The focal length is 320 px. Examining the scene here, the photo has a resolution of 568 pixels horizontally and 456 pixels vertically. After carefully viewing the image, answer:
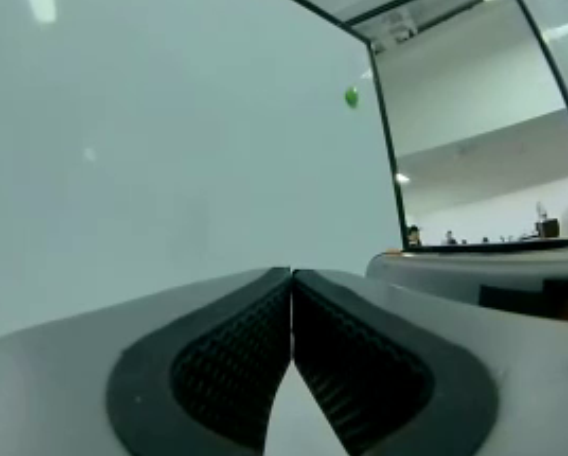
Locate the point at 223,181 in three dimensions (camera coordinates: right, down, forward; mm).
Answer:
(-61, -45, 320)

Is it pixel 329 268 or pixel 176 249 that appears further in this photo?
pixel 329 268

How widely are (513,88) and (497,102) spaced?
0.198 meters

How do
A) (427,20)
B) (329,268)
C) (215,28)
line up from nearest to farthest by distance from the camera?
1. (215,28)
2. (329,268)
3. (427,20)

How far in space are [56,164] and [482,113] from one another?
299.7 centimetres

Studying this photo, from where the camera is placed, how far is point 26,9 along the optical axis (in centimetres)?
18.9

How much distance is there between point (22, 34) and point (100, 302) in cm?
23.1

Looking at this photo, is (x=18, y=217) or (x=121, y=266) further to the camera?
(x=121, y=266)

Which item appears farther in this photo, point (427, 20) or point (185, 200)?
point (427, 20)

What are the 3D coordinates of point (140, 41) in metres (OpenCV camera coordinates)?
(-0.147, -0.176, 0.263)

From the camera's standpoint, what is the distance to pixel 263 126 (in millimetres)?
360

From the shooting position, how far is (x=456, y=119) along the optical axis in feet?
8.246

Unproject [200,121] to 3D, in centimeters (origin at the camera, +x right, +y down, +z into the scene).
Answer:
(-8.6, -10.4, 30.6)

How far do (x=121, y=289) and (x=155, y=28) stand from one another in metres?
0.254

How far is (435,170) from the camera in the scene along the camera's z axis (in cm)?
286.5

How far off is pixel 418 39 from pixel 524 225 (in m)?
2.042

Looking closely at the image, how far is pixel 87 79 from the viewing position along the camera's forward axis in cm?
23.3

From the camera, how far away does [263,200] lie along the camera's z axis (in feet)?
1.154

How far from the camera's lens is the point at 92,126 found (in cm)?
23.7

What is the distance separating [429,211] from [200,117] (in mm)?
3011

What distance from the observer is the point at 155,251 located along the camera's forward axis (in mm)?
273

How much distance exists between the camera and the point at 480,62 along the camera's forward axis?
2.318 metres

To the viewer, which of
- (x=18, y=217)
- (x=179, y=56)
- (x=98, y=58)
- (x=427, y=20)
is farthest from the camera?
(x=427, y=20)
